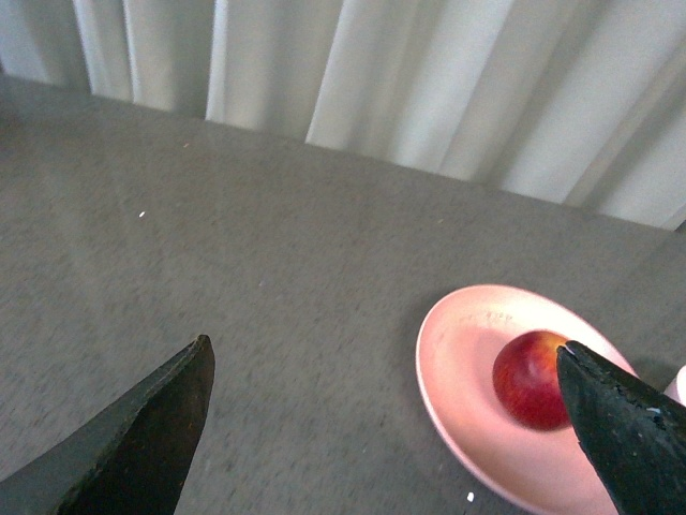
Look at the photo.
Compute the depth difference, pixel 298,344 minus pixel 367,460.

6.2 cm

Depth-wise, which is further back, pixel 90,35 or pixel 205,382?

pixel 90,35

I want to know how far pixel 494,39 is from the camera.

51.0 cm

